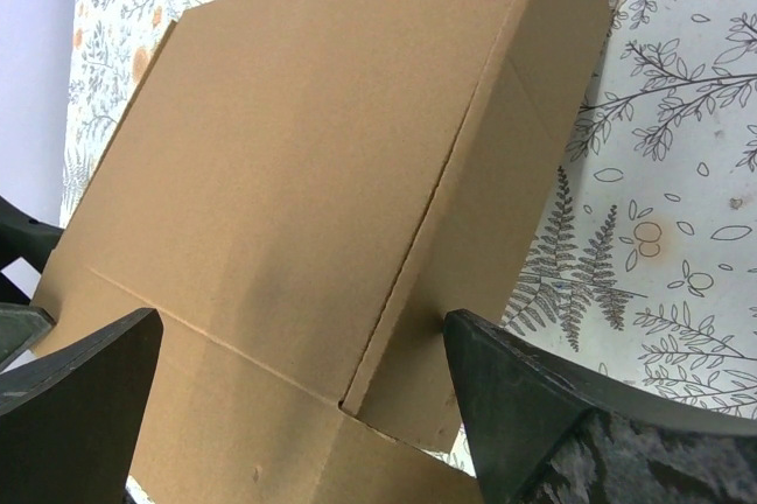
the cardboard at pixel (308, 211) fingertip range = 3.7 cm
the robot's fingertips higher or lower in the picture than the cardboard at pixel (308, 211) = lower
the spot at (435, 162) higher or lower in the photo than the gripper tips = higher
